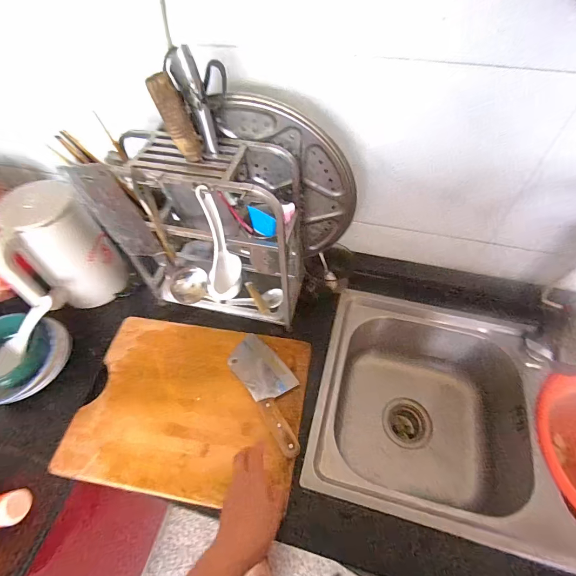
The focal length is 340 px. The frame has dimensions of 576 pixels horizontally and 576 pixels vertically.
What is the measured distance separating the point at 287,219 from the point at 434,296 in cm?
46.2

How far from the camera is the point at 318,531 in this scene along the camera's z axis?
0.513 metres

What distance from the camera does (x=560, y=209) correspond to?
56.7cm

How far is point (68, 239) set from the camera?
0.634 m

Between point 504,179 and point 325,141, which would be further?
point 504,179

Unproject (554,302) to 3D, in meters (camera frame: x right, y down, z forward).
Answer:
(0.528, 0.028, 0.666)

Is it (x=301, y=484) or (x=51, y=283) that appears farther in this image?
(x=51, y=283)

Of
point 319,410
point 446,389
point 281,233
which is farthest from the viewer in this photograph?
point 446,389

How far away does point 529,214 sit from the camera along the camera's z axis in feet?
1.976

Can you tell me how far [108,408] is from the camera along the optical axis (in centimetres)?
61.6

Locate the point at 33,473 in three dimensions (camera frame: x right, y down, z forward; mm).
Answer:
(-430, 313, 569)

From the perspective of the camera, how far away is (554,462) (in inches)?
22.34

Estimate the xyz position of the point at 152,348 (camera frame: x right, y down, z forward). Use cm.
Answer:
(-26.9, 11.9, 66.7)

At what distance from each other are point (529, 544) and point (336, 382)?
37.5cm

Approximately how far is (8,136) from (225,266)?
843 mm

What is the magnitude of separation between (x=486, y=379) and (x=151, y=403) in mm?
686

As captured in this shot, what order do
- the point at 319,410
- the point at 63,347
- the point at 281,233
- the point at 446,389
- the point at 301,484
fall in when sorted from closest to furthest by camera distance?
the point at 281,233 < the point at 301,484 < the point at 319,410 < the point at 63,347 < the point at 446,389

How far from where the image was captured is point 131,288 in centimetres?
79.9

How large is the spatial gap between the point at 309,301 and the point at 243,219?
257mm

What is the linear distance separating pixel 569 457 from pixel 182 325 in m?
0.784

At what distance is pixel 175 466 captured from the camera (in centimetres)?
55.0

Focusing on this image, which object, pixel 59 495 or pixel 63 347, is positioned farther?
pixel 63 347

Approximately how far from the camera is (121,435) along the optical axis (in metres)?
0.592
